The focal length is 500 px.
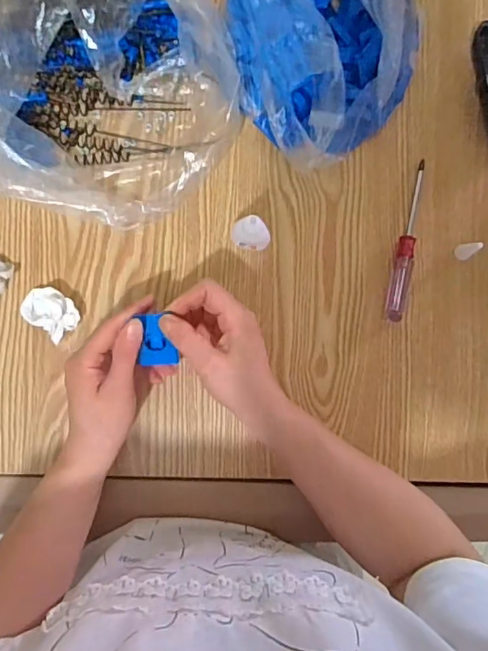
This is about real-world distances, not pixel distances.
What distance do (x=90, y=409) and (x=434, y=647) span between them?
0.279 m

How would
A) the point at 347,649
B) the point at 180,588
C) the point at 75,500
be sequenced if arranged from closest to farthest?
1. the point at 347,649
2. the point at 180,588
3. the point at 75,500

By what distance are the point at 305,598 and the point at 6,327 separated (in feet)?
1.113

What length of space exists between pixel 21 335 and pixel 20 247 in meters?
0.081

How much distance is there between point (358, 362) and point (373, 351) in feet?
0.057

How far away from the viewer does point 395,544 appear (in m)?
0.409

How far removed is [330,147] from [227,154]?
0.314 ft

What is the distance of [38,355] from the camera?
0.457m

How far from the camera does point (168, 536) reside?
448 millimetres

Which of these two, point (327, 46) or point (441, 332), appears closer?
point (327, 46)

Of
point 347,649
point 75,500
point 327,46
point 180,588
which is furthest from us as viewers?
point 327,46

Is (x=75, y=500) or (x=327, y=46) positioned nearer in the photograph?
(x=75, y=500)

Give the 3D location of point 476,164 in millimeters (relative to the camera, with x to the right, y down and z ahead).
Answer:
(221, -153, 486)

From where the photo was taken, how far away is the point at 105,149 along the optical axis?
466 mm

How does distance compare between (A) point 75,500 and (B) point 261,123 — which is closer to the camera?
(A) point 75,500

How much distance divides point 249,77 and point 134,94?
10.5 centimetres

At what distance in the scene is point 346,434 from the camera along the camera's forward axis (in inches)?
18.44

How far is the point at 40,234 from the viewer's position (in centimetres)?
46.3

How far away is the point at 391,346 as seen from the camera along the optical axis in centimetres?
47.2

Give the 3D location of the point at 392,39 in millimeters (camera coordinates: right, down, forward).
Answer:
(120, -232, 415)

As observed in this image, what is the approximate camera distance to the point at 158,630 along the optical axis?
0.310 m

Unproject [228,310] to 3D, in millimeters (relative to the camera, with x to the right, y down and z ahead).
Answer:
(-12, -12, 386)

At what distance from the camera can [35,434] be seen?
1.492ft
